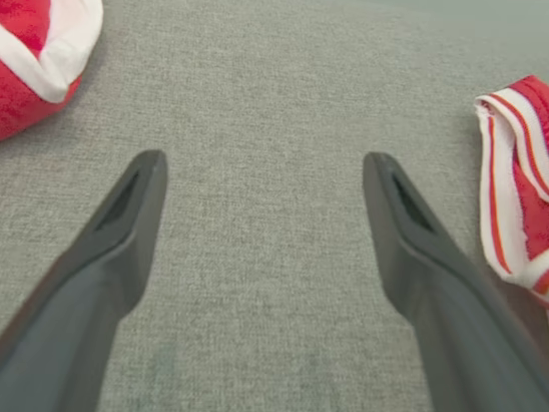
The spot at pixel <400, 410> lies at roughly 6.4 inches from the camera.
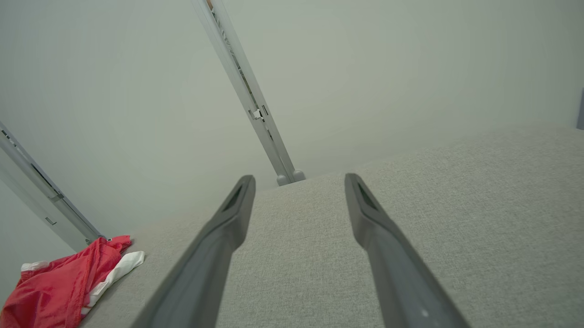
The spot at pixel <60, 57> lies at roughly 29.2 inches from the camera.
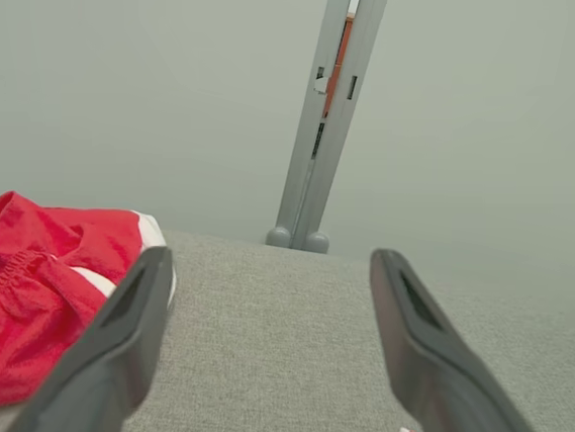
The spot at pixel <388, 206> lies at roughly 32.9 inches from the camera.
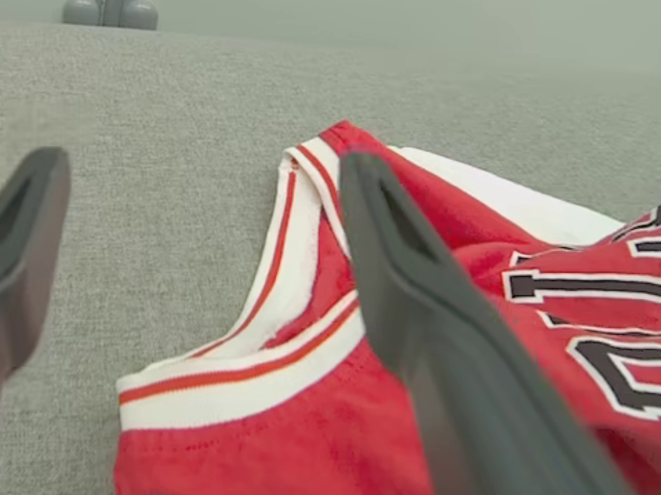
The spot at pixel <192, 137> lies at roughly 12.8 inches from the camera.
